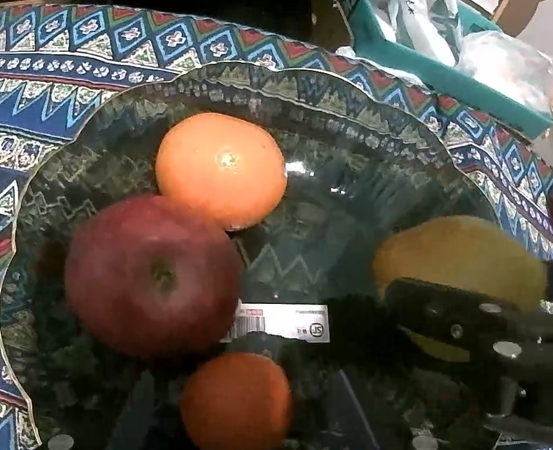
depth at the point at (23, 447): 4.4 inches
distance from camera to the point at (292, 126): 8.9 inches
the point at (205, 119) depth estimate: 6.4 inches
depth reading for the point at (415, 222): 8.1 inches
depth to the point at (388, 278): 5.6 inches
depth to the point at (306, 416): 6.2 inches
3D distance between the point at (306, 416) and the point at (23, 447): 5.5 inches
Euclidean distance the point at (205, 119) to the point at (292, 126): 3.1 inches
